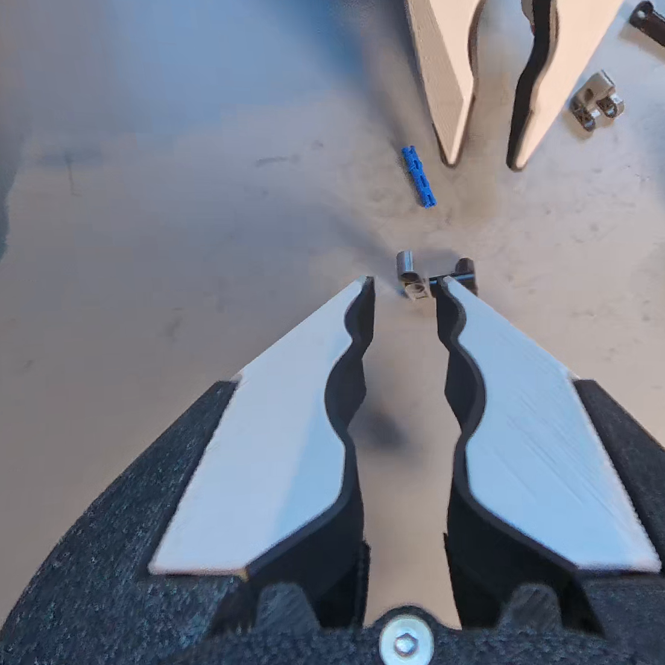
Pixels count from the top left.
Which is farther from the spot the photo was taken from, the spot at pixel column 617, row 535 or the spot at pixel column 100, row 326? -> the spot at pixel column 100, row 326
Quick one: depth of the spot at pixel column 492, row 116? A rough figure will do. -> 19 cm
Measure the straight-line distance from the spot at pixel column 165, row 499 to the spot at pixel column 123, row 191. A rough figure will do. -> 14 cm
